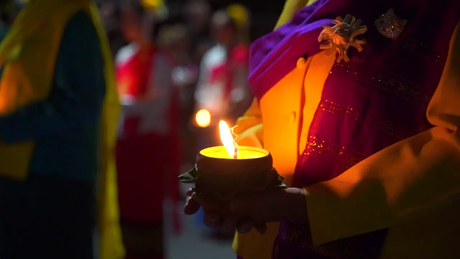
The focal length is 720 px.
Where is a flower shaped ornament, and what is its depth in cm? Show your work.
Position in the image: (342, 37)
Edges: (320, 49), (364, 26)
Size in the image = sqrt((364 - 320)^2 + (49 - 26)^2) = 50 px
True size: about 8.3 cm
Distance = focal length * true size / size in the image = 720 * 8.3 / 50 = 119.5 cm
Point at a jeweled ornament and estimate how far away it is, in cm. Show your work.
Position in the image: (390, 25)
Edges: (376, 20), (404, 29)
Size in the image = sqrt((404 - 376)^2 + (29 - 20)^2) = 29 px
True size: about 4.9 cm
Distance = focal length * true size / size in the image = 720 * 4.9 / 29 = 121.7 cm
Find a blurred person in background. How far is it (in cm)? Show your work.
Position in the image: (222, 76)
Edges: (200, 224), (237, 4)
Size in the image = sqrt((237 - 200)^2 + (224 - 4)^2) = 223 px
True size: about 134.5 cm
Distance = focal length * true size / size in the image = 720 * 134.5 / 223 = 434.3 cm
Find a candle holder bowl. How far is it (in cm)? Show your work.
Position in the image: (232, 175)
Edges: (179, 176), (280, 175)
Size in the image = sqrt((280 - 179)^2 + (176 - 175)^2) = 101 px
True size: about 15.4 cm
Distance = focal length * true size / size in the image = 720 * 15.4 / 101 = 109.8 cm
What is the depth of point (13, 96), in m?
1.921
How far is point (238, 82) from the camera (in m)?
4.184
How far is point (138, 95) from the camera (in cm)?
347.3
